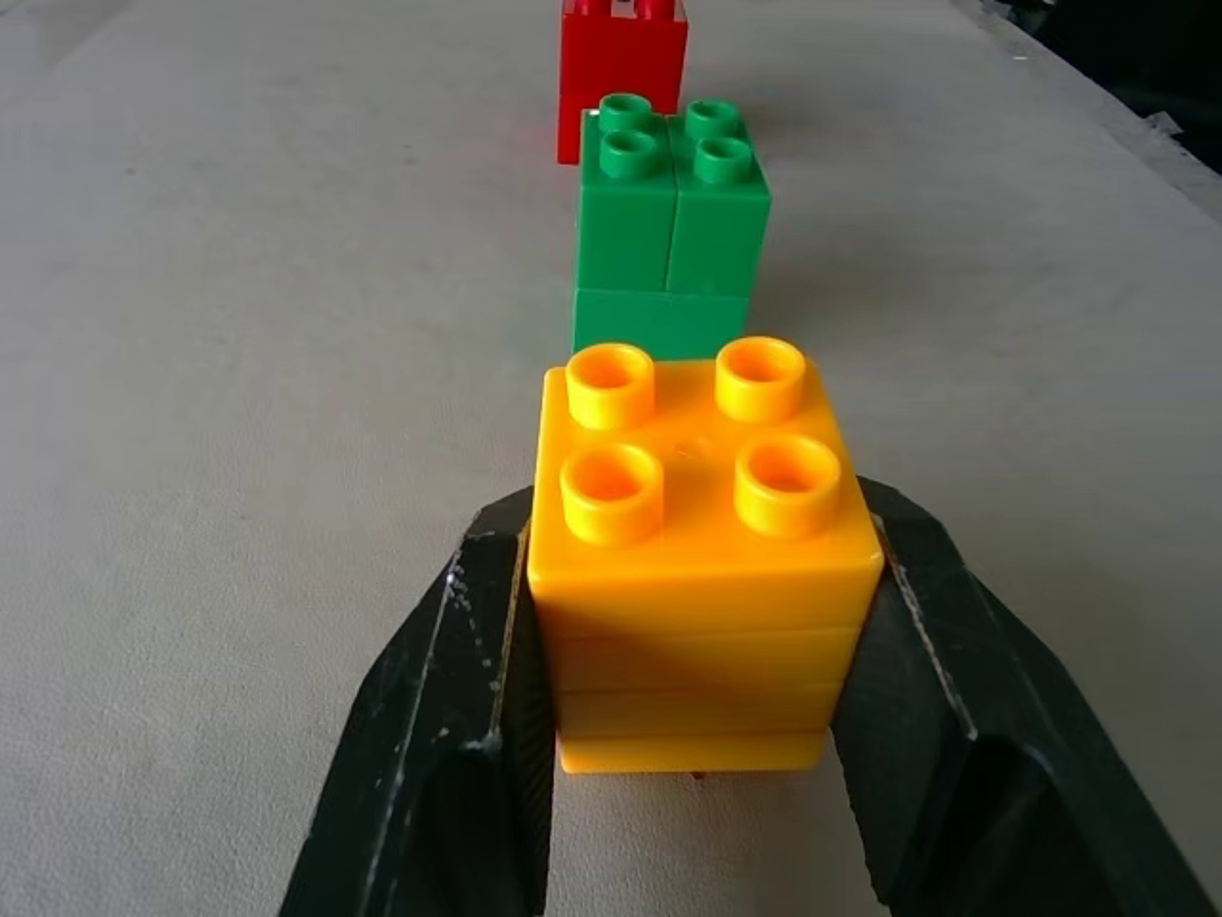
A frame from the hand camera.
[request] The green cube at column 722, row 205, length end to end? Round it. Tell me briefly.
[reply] It's about 3 cm long.
